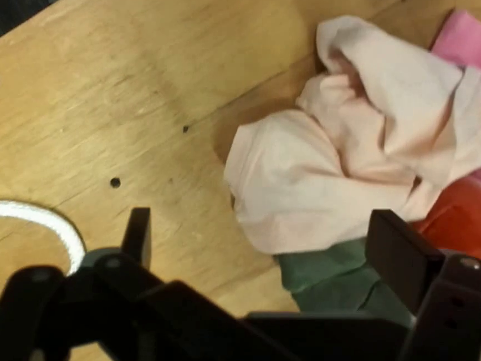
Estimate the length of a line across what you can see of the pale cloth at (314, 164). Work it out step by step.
Actual size ≈ 18.8 cm
Edges: (240, 222), (448, 62)
Apparent size = sqrt((448 - 240)^2 + (222 - 62)^2) = 262 px
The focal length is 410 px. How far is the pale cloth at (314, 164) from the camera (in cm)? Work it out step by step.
Distance = focal length * actual size / apparent size = 410 * 18.8 / 262 = 29.4 cm
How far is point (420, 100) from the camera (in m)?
0.273
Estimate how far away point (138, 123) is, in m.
0.353
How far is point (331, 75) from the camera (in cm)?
29.5
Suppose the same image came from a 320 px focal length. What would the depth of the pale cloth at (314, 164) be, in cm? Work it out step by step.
Distance = focal length * actual size / apparent size = 320 * 18.8 / 262 = 23.0 cm
